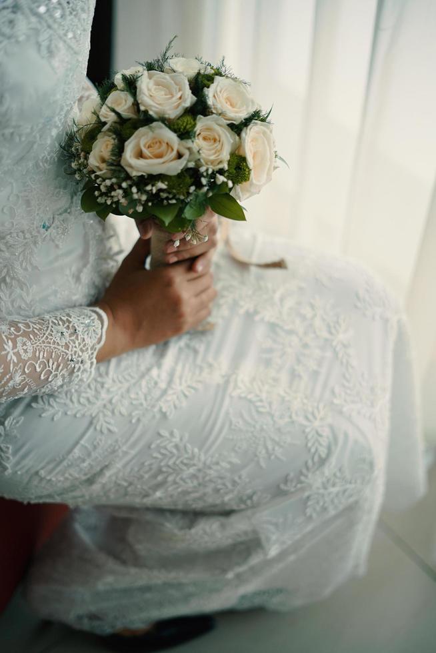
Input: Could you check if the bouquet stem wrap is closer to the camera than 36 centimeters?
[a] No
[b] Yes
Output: [a]
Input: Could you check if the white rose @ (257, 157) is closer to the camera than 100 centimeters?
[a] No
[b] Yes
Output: [b]
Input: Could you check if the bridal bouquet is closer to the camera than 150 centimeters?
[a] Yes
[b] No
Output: [a]
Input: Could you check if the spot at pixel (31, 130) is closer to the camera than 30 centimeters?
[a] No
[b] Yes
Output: [a]
